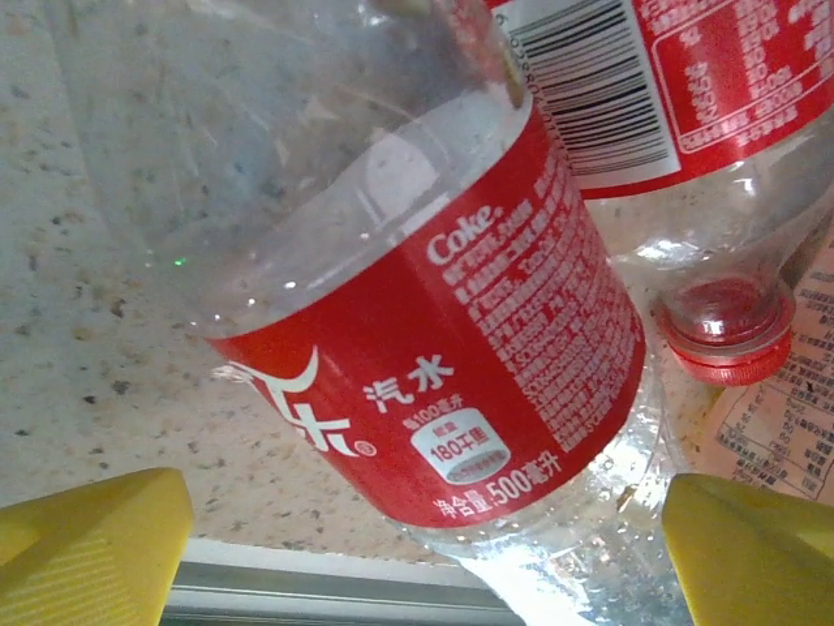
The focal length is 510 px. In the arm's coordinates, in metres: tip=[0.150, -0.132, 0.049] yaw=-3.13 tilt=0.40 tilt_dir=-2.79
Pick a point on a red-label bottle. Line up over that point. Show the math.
Red-label bottle: pixel (431, 380)
Going straight down, the gripper lands at: (423, 498)
Error right in the image ≈ -0.004 m
Error up in the image ≈ 0.031 m
Image right, in the arm's axes = (cos(yaw), sin(yaw)) = (cos(-3.13), sin(-3.13)) = (-1.000, -0.012)
Image up, in the arm's axes = (-sin(yaw), cos(yaw)) = (0.012, -1.000)
Move = error right * image right + error up * image up = -0.004 * (-1.000, -0.012) + 0.031 * (0.012, -1.000) = (0.004, -0.031) m
New position = tip + move = (0.150, -0.132) + (0.004, -0.031) = (0.154, -0.163) m
Length of the move = sqrt(0.004^2 + (-0.031)^2) = 0.031 m
Lined up already (within 0.02 m)? 0.031 >= 0.02, so no
